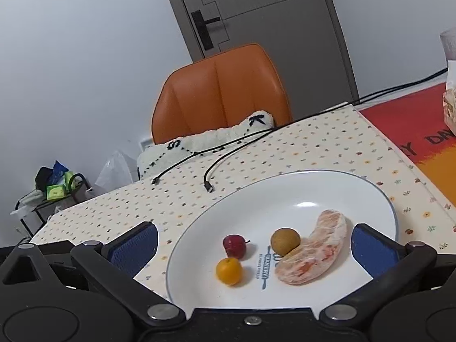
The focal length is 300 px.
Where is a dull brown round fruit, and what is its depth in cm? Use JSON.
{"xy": [285, 240], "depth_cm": 26.8}
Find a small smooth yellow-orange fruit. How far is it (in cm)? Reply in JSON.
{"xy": [229, 267], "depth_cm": 25.9}
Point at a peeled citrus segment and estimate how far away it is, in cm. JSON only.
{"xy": [312, 257], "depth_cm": 23.4}
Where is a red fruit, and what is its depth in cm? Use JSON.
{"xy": [234, 244], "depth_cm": 28.7}
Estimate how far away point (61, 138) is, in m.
1.771
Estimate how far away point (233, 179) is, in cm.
46.9
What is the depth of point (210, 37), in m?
1.648
